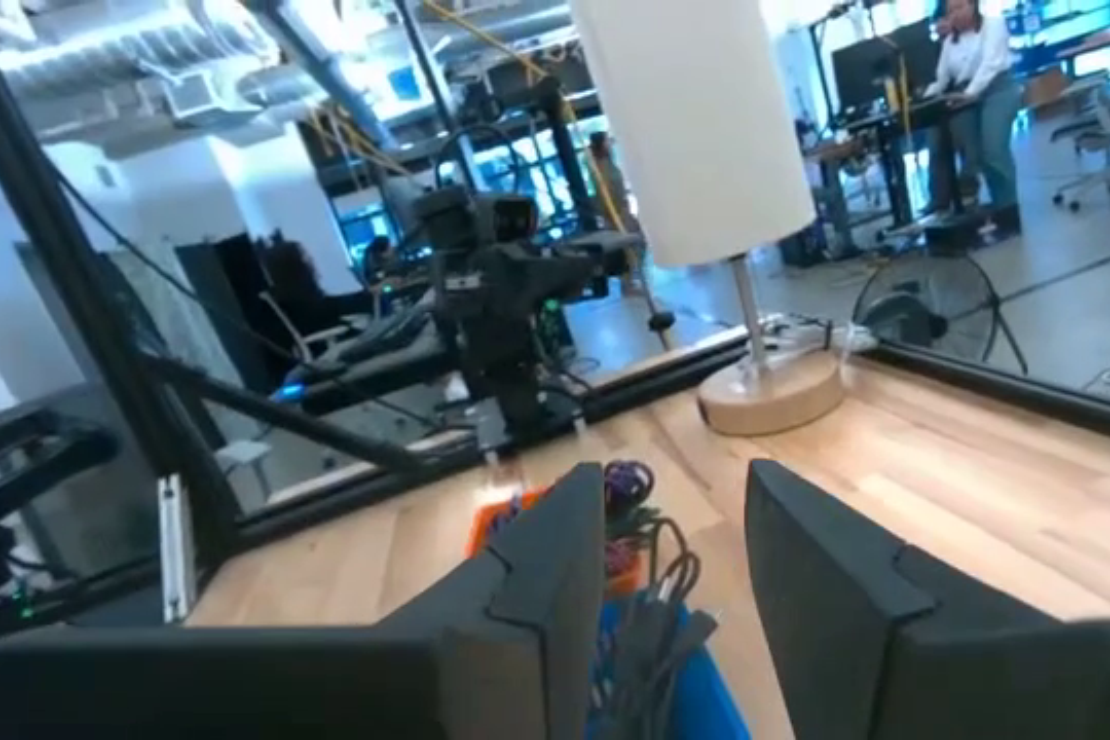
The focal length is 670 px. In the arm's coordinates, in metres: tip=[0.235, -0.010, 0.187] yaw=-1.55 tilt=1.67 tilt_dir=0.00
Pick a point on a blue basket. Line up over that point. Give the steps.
Blue basket: pixel (671, 658)
Where the gripper would land: below the picture
Gap right in the picture ~ -0.028 m
Gap up in the picture ~ 0.135 m
Picture right, in the arm's axes = (cos(yaw), sin(yaw)) = (cos(-1.55), sin(-1.55)) = (0.021, -1.000)
Picture up, in the arm's axes = (-sin(yaw), cos(yaw)) = (1.000, 0.021)
Move = gap right * picture right + gap up * picture up = -0.028 * (0.021, -1.000) + 0.135 * (1.000, 0.021) = (0.134, 0.031) m
Target = tip + move = (0.235, -0.010) + (0.134, 0.031) = (0.369, 0.021) m
Length of the move = sqrt(0.134**2 + 0.031**2) = 0.138 m
Lined up before moving (within 0.02 m)? 0.138 >= 0.02, so no
